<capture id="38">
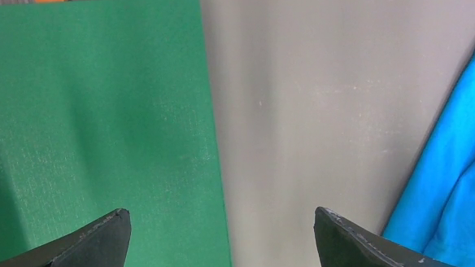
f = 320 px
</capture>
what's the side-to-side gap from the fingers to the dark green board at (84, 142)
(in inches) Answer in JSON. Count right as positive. {"right_in": -3.8}
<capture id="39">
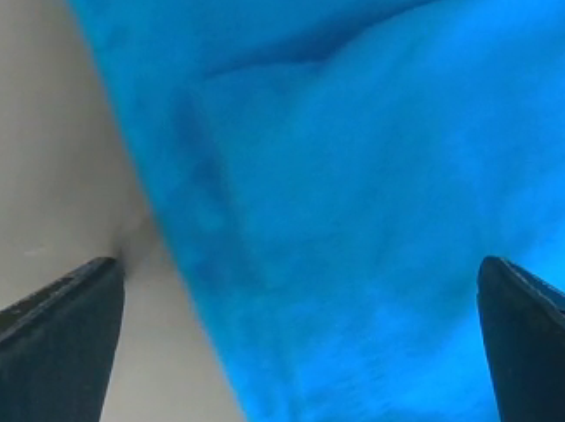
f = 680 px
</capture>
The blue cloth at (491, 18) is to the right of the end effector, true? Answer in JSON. {"value": true}
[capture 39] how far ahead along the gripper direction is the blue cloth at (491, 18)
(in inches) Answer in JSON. {"value_in": 1.2}
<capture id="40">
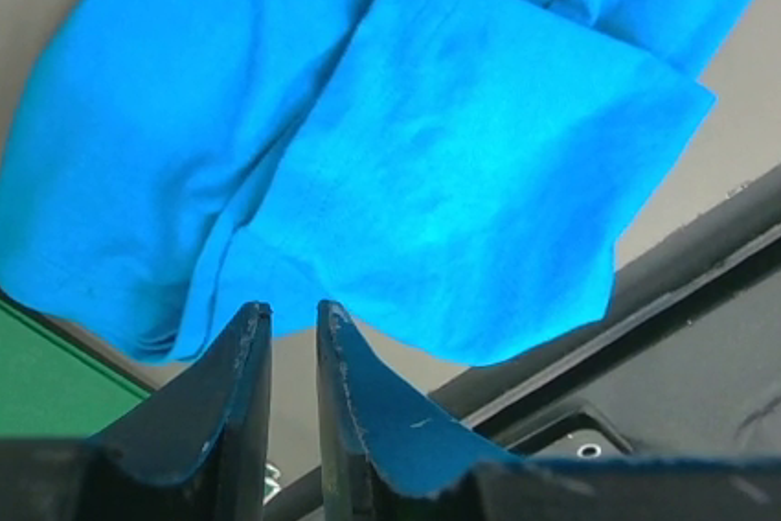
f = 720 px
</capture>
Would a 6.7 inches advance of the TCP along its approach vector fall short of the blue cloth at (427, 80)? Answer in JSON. {"value": false}
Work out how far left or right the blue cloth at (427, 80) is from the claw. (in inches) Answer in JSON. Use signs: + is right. {"right_in": 1.6}
